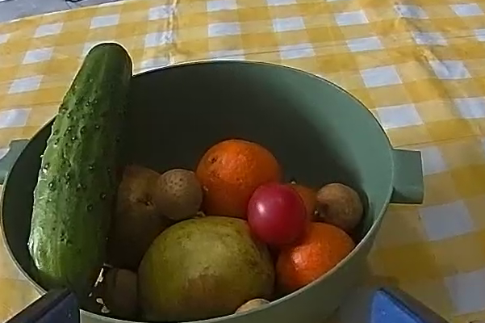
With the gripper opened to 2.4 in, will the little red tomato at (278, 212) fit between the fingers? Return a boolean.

true

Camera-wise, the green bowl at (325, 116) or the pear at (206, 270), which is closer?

pear

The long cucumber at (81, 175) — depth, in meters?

0.279

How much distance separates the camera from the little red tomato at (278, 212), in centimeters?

28.1

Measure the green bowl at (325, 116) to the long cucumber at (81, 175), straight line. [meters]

0.144

